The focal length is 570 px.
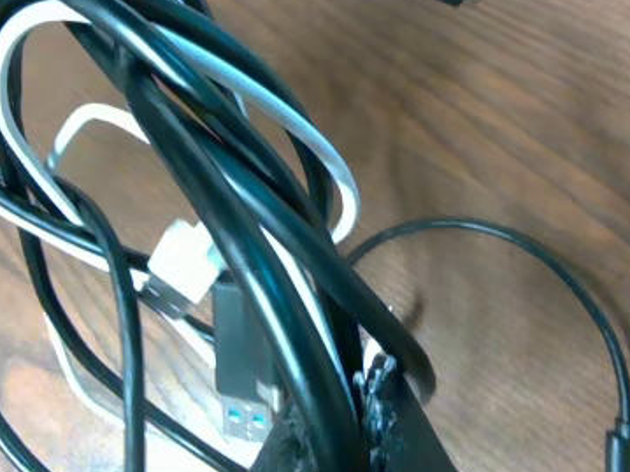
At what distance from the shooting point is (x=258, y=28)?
34.2cm

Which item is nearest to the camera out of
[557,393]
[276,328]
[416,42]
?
[276,328]

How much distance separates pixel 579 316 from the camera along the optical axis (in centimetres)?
23.4

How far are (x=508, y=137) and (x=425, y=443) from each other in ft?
0.748

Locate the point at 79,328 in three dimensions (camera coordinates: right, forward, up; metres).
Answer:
(-0.124, 0.310, -0.049)

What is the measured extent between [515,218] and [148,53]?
21.2 centimetres

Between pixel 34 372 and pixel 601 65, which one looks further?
pixel 34 372

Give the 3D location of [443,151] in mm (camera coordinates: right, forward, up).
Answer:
(64, 278, 42)

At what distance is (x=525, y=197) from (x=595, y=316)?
0.200 ft

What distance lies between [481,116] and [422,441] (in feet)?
0.772

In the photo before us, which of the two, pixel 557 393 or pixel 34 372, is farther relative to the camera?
pixel 34 372

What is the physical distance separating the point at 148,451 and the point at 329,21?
24.8 cm

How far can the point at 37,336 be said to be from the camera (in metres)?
0.317

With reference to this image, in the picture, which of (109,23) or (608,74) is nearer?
(109,23)

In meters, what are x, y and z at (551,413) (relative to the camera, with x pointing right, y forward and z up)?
(0.095, 0.226, -0.071)

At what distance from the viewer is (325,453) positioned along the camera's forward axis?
0.068 metres

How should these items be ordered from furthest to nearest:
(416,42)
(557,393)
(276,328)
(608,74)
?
1. (416,42)
2. (608,74)
3. (557,393)
4. (276,328)

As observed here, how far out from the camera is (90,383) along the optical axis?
0.297m

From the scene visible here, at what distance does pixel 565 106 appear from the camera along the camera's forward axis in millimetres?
266

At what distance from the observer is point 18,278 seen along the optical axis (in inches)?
13.16

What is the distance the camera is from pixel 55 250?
33.8 cm

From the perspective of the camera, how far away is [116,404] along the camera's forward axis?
28.8cm

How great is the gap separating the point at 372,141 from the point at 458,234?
6.8cm
